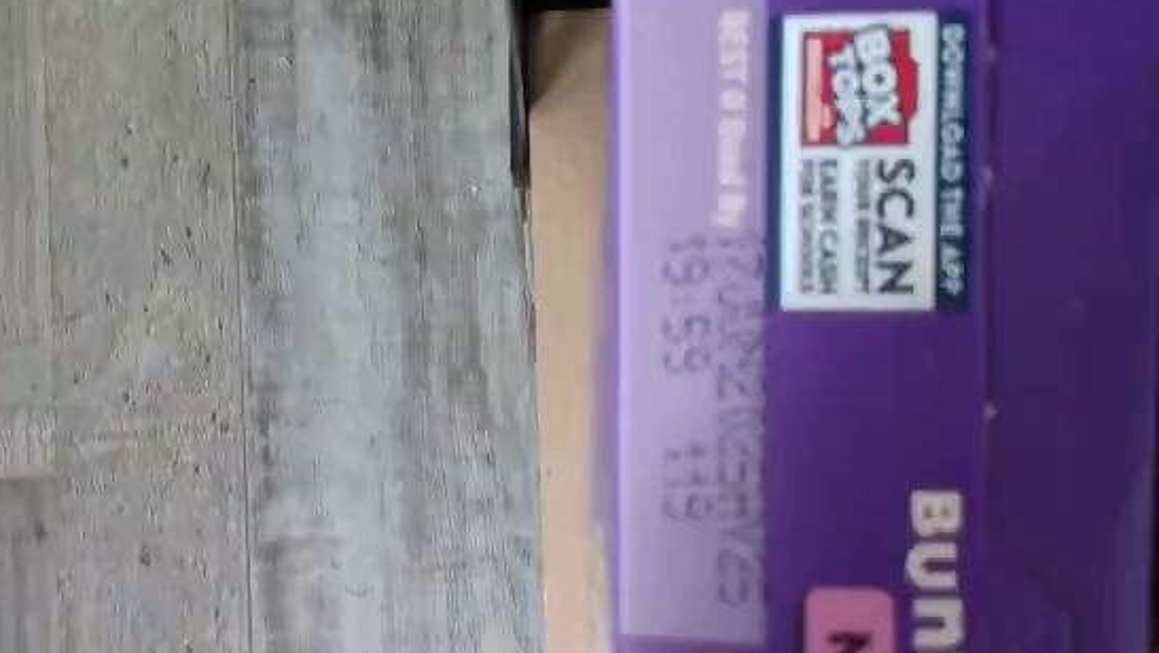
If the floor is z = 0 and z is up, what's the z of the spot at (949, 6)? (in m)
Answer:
The spot at (949, 6) is 0.277 m above the floor.
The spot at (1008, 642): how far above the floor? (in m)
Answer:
Relative to the floor, the height of the spot at (1008, 642) is 0.277 m.
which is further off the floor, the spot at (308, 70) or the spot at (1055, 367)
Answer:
The one that's higher is the spot at (1055, 367).
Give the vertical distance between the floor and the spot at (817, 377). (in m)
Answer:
Relative to the floor, the height of the spot at (817, 377) is 0.277 m.
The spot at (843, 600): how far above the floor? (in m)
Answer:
Measured up from the floor, the spot at (843, 600) is at 0.277 m.
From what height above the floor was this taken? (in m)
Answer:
The lens's height over the floor is 0.384 m.
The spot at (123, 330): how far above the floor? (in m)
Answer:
The spot at (123, 330) is 0.000 m above the floor.
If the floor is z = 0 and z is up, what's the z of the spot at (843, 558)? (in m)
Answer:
Relative to the floor, the height of the spot at (843, 558) is 0.277 m.
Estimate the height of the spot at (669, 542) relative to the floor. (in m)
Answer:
The spot at (669, 542) is 0.275 m above the floor.
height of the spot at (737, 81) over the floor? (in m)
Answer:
Measured up from the floor, the spot at (737, 81) is at 0.277 m.
